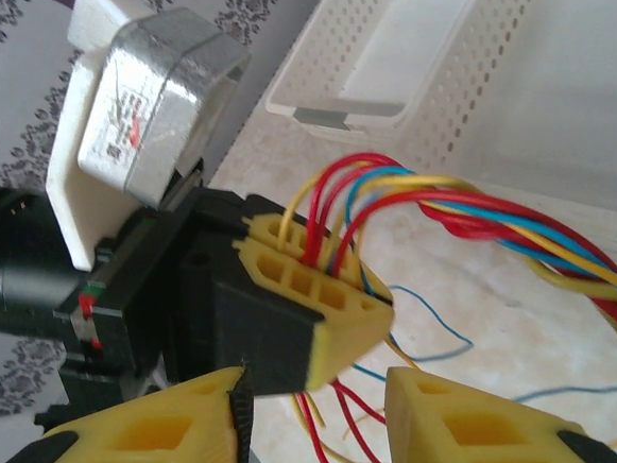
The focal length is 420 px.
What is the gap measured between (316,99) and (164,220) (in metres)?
0.416

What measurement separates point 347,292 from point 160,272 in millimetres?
63

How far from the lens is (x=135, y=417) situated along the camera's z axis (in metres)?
0.071

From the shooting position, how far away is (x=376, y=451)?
1.069 ft

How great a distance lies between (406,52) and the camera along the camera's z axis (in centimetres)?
48.6

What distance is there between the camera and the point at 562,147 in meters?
0.323

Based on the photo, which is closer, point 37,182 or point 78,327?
point 78,327

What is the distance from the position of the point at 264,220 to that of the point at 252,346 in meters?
0.046

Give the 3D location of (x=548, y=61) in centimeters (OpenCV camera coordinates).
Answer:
(21.1, -15.0, 36.0)

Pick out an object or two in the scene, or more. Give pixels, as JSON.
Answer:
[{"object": "cables", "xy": [485, 220]}]

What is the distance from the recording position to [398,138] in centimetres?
33.0

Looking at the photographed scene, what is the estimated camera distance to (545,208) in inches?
9.24

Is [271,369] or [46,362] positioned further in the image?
[46,362]

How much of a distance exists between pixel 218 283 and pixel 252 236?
1.04 inches

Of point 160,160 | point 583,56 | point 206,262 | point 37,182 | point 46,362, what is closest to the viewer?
point 160,160

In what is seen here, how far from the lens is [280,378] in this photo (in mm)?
146

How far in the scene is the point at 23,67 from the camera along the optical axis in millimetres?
535

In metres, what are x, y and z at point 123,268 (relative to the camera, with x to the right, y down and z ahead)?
(-0.054, 0.011, 0.123)
